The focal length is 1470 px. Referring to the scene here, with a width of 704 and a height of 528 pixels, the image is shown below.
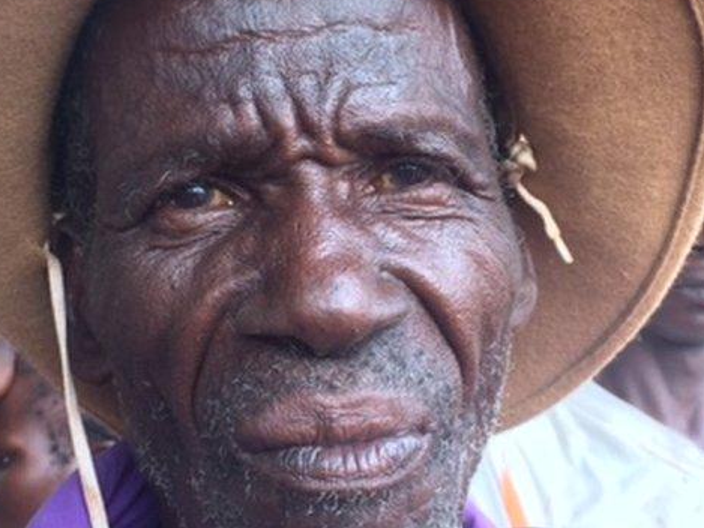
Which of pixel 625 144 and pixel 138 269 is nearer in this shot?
pixel 138 269

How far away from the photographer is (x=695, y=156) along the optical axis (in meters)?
1.80

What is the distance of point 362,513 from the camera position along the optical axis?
1414mm

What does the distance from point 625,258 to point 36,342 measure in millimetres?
773

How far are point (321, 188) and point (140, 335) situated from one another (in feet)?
0.78

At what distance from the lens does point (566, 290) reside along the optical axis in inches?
77.9

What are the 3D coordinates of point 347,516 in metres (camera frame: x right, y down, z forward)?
(0.00, 0.24, 1.41)

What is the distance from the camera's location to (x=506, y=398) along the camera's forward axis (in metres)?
2.05

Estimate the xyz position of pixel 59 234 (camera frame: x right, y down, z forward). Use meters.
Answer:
(-0.34, -0.03, 1.71)

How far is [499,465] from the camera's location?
8.51 feet

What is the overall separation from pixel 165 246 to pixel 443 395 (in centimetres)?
32

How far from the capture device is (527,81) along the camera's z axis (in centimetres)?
176

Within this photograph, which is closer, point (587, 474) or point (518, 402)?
point (518, 402)

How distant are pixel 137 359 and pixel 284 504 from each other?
0.22 metres

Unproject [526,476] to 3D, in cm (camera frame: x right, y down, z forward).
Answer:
(31, 38, 263)

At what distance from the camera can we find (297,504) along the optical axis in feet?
4.60

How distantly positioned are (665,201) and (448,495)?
0.58 meters

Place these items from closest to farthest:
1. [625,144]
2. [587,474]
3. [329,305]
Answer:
[329,305]
[625,144]
[587,474]

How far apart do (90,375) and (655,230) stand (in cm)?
74

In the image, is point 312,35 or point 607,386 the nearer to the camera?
point 312,35

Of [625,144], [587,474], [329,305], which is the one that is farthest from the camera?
[587,474]

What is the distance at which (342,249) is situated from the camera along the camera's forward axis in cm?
143

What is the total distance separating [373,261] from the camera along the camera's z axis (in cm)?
145
